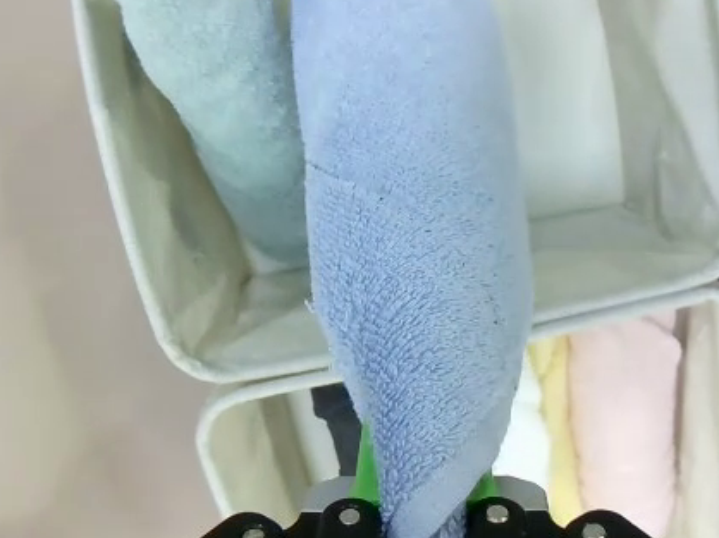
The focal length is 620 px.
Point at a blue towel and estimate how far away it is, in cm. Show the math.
Pixel: (417, 212)
Endpoints: (312, 270), (528, 253)
Span in the image = √((528 - 312)² + (270 - 253)²) = 217 px
Physical span ≈ 4.8 cm
Distance = focal length × physical span / span in the image = 620 × 4.8 / 217 = 13.7 cm
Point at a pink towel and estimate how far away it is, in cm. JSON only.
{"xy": [623, 366], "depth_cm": 35.0}
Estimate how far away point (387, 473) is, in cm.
11.2
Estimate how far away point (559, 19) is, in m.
0.358
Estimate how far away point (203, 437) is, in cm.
27.8
